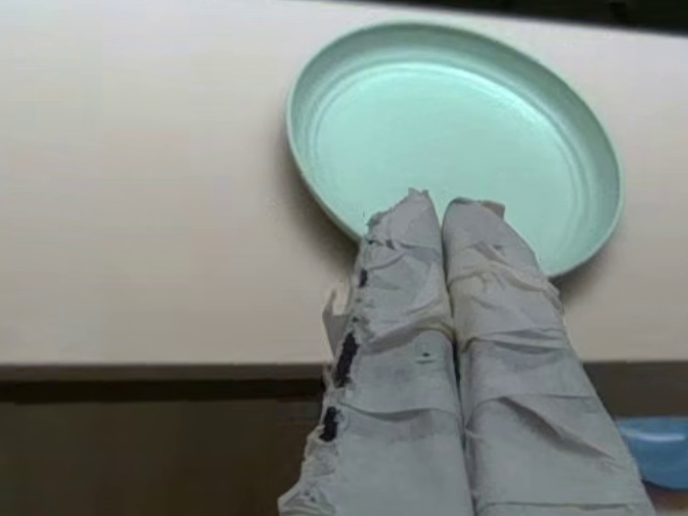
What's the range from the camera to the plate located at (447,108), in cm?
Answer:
54.1cm.
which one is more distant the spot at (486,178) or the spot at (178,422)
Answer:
The spot at (486,178).
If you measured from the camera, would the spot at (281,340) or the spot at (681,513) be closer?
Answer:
The spot at (281,340).
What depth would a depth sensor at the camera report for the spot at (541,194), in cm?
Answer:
51.5cm.
